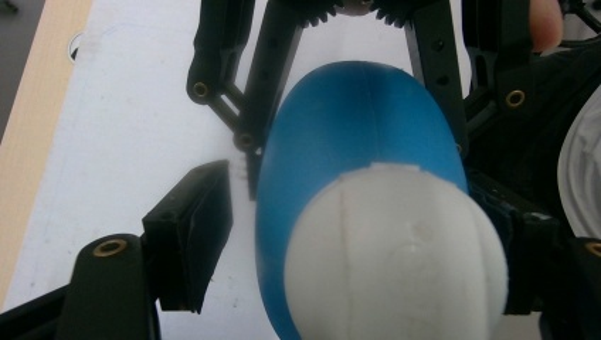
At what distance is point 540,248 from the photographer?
0.266 feet

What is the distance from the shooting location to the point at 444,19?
0.235ft

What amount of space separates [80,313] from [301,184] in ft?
0.167

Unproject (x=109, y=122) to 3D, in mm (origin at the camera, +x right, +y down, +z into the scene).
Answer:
(-245, -61, 392)

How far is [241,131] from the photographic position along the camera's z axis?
0.088 metres

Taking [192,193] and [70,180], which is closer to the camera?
[192,193]

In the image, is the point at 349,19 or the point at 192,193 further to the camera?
the point at 349,19

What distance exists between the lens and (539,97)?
413 millimetres

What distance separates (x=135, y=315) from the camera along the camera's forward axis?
6.1cm

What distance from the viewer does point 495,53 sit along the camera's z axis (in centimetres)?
7.3

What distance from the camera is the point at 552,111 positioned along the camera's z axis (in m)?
0.408

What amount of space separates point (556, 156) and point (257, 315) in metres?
0.441

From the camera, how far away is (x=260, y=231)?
0.078 m

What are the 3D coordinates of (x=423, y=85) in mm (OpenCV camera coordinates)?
(30, -21, 75)

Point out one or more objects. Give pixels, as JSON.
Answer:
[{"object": "white cap", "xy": [397, 261]}]

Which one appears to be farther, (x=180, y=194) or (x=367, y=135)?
(x=180, y=194)

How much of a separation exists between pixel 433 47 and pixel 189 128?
0.353 m

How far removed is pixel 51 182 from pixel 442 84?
471mm
